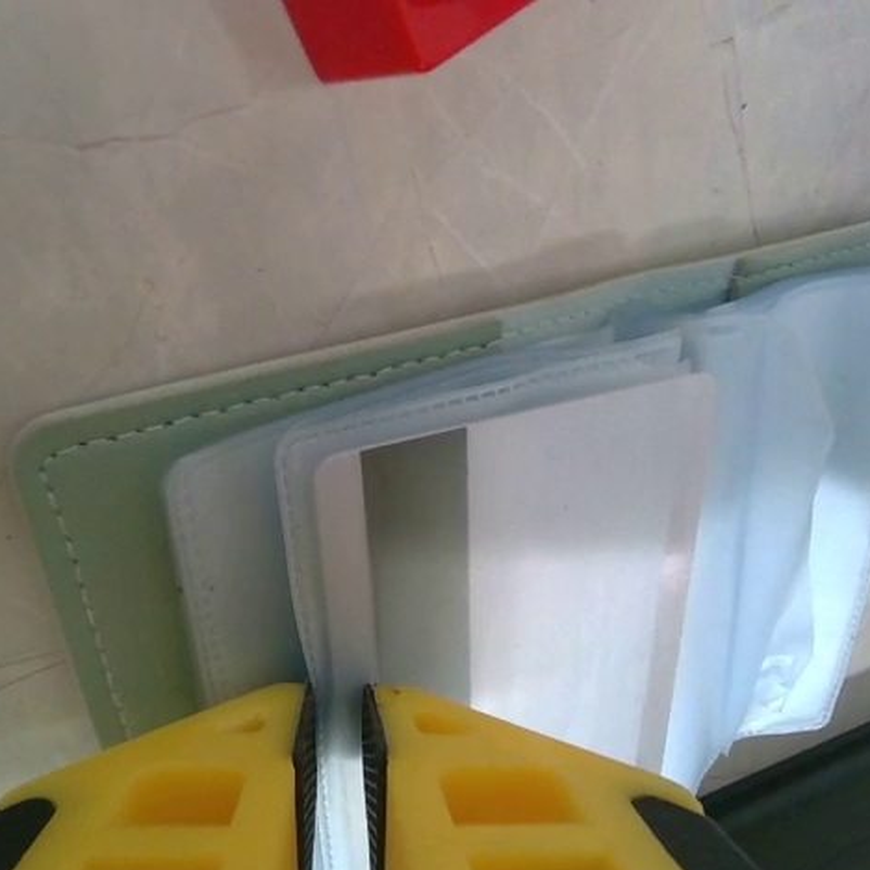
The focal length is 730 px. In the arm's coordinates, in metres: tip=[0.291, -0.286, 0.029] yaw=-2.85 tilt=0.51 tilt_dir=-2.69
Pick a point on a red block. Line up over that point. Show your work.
Red block: at (353, 38)
Where the gripper would land: (339, 719)
Gap right in the picture: about 0.000 m
Gap up in the picture: about 0.076 m
Picture right, in the arm's axes = (cos(yaw), sin(yaw)) = (cos(-2.85), sin(-2.85)) = (-0.958, -0.287)
Picture up, in the arm's axes = (-sin(yaw), cos(yaw)) = (0.287, -0.958)
Move = gap right * picture right + gap up * picture up = 0.000 * (-0.958, -0.287) + 0.076 * (0.287, -0.958) = (0.022, -0.073) m
Target = tip + move = (0.291, -0.286) + (0.022, -0.073) = (0.313, -0.359) m
Length of the move = sqrt(0.022^2 + (-0.073)^2) = 0.076 m
Lined up before moving (within 0.02 m)? 0.076 >= 0.02, so no
